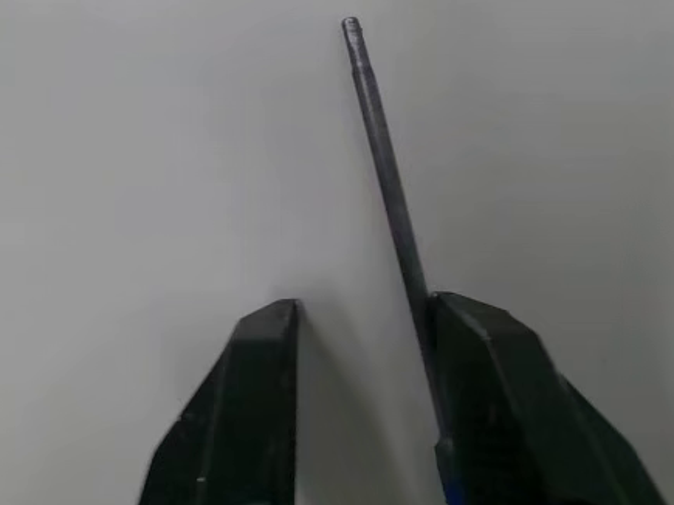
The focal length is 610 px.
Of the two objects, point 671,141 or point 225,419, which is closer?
point 225,419

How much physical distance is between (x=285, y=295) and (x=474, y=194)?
34 millimetres

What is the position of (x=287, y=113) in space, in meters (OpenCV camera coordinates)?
(-0.008, -0.022, 0.096)

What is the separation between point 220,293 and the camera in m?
0.100

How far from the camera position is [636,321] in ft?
0.337

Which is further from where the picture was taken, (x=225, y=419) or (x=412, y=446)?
(x=412, y=446)

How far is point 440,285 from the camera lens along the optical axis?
10.1 cm

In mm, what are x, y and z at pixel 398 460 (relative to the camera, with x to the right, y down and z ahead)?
(10, 35, 103)

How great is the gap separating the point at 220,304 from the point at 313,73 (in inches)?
1.57

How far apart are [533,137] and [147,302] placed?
0.222ft

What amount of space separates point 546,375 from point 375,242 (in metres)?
0.037

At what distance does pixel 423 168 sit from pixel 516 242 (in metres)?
0.019

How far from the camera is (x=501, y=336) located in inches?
2.99

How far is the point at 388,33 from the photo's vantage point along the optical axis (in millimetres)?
95

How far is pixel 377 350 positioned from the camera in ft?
0.331

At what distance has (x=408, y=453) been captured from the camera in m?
0.103

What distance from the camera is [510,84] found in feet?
0.321

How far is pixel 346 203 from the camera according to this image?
98 millimetres

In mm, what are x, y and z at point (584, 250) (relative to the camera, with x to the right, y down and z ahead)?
(40, 0, 102)

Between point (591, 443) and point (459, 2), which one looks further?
point (459, 2)

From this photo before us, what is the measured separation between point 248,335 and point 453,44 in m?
0.055
